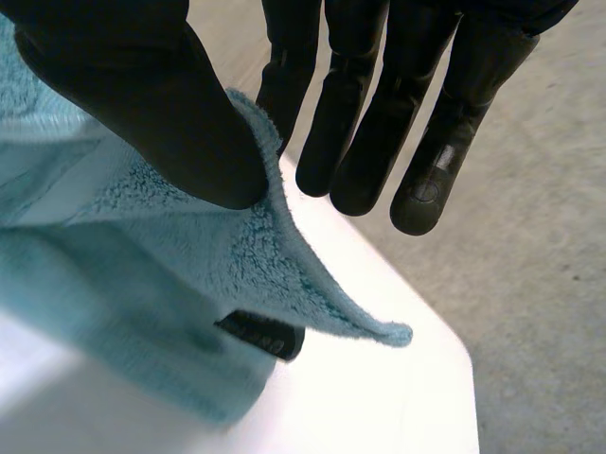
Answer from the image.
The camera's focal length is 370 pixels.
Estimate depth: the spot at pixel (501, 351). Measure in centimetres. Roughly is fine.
It's roughly 65 centimetres from the lens.
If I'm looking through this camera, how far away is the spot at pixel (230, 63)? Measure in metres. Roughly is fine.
Around 0.70 metres.
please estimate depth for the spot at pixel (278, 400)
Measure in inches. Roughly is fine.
Looks like 12 inches.
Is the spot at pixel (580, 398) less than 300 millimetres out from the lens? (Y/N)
N
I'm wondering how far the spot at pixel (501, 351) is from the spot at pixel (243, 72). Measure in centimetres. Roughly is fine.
Around 68 centimetres.
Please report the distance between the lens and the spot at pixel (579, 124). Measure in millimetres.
Depth: 529 millimetres.
